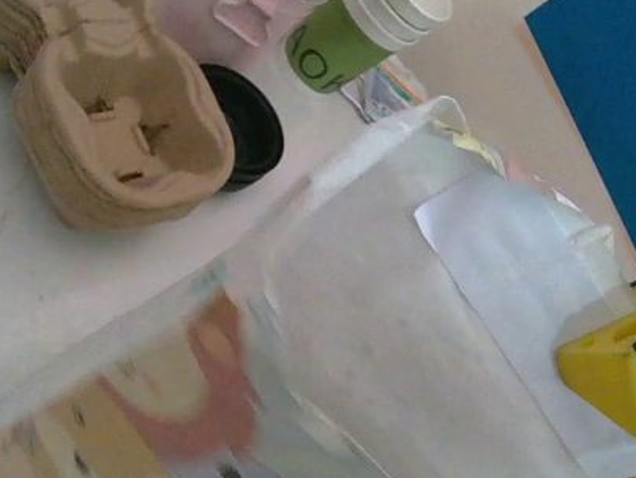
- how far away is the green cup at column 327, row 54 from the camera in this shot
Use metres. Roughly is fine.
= 0.55
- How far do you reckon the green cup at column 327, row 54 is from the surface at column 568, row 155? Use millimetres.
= 330
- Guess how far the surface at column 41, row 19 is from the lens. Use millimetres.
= 324
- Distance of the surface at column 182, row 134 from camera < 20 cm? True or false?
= false
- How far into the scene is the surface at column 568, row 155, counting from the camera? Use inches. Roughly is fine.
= 28
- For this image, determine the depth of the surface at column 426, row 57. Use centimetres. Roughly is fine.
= 80
